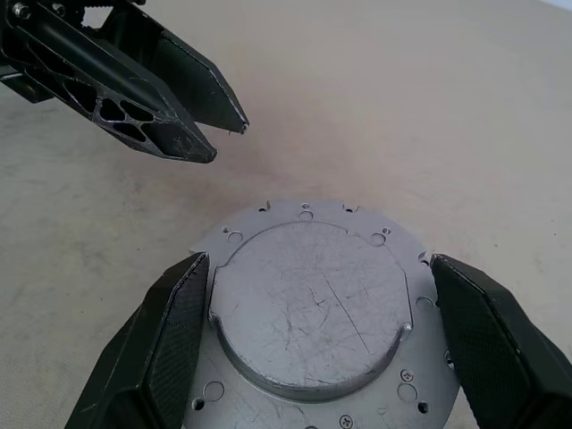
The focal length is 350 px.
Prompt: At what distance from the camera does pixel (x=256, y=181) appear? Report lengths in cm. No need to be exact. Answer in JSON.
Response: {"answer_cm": 17}

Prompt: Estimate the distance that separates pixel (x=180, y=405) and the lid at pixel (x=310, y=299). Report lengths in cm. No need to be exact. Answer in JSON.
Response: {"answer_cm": 4}

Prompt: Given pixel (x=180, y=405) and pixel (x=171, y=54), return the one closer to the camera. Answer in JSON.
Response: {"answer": "pixel (x=180, y=405)"}

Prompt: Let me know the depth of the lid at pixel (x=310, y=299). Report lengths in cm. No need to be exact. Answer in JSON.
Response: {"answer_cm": 9}

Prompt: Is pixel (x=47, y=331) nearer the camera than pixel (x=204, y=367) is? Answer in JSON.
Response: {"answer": false}

